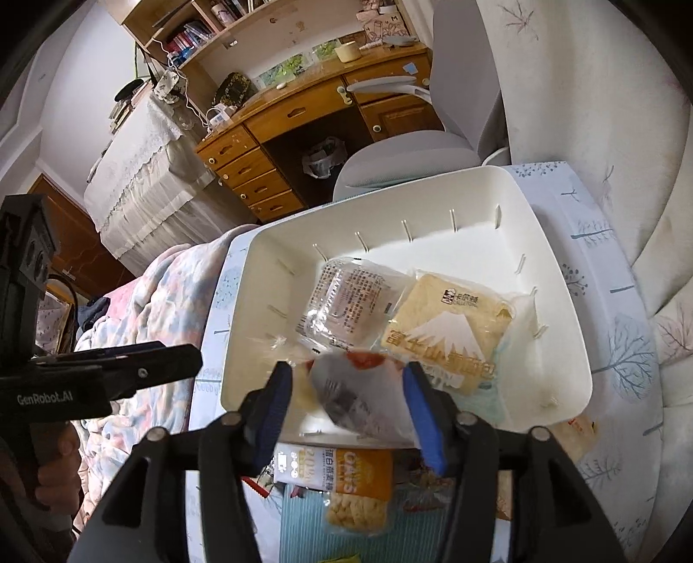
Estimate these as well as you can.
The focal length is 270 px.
the Fuji bread pack seen at (451,334) z-depth - 22.7 cm
the point at (426,214) z-depth - 29.1 cm
the point at (290,169) z-depth - 128.9 cm
the point at (288,186) z-depth - 129.0 cm
